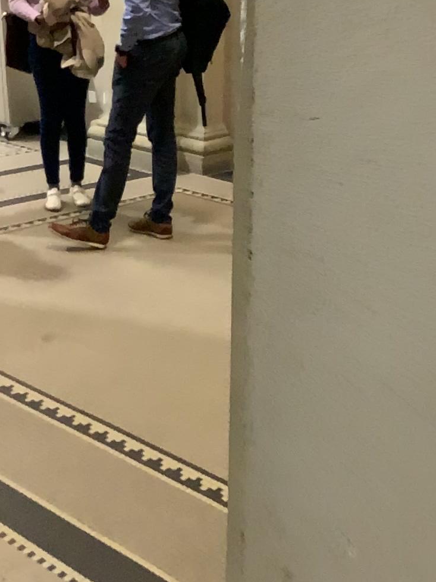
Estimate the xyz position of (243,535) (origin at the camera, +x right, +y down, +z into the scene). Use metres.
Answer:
(0.02, 0.19, 0.75)

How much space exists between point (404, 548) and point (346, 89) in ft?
1.03

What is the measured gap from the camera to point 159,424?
2972 mm

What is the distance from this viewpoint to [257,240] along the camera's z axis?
0.73 m

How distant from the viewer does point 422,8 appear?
1.80 feet

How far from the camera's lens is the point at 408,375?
62 centimetres

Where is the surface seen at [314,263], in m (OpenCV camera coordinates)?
(0.07, -0.02, 0.65)

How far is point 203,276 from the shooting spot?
169 inches

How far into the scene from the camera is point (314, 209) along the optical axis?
635 mm

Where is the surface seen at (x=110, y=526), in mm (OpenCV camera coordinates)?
(-279, 609, 2473)

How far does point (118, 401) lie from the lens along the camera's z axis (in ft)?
10.3

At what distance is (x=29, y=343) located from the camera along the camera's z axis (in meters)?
3.58

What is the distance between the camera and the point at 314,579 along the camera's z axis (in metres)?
0.72
